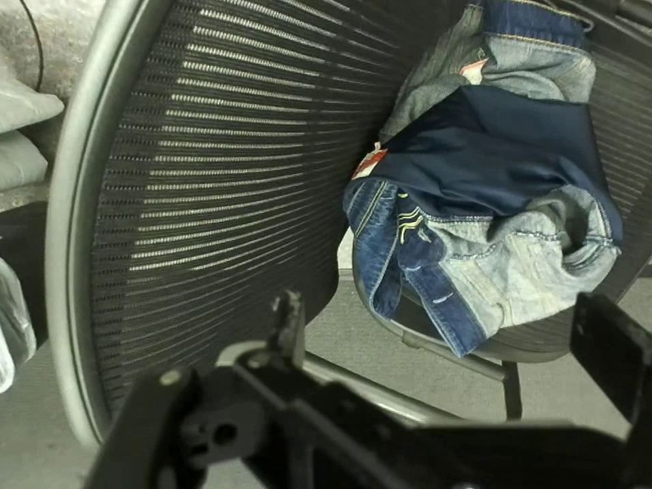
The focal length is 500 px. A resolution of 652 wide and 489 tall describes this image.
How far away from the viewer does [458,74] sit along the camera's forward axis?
2.129 feet

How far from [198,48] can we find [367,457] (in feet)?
0.872

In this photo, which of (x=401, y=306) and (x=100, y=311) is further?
(x=401, y=306)

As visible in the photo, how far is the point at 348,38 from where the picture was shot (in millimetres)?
390

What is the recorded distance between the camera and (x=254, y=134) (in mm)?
381

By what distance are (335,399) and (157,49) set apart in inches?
9.25

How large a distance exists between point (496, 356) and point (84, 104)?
71.7 centimetres

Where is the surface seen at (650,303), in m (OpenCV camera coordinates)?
(0.800, 0.147, 1.208)

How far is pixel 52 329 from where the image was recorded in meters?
0.334

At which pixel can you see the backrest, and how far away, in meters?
(230,176), 0.393 meters

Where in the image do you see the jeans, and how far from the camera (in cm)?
(495, 176), 48.6 cm

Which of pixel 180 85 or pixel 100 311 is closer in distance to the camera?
pixel 180 85

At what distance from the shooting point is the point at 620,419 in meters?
1.366

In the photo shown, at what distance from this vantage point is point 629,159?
71.6 centimetres

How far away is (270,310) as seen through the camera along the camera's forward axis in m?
0.567

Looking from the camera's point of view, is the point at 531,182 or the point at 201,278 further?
the point at 531,182

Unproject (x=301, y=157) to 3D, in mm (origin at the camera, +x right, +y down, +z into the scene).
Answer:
(-23, -80, 459)

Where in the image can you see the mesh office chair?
[70, 204]

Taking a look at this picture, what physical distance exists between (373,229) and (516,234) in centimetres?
17.4

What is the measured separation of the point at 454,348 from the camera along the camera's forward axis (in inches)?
28.85
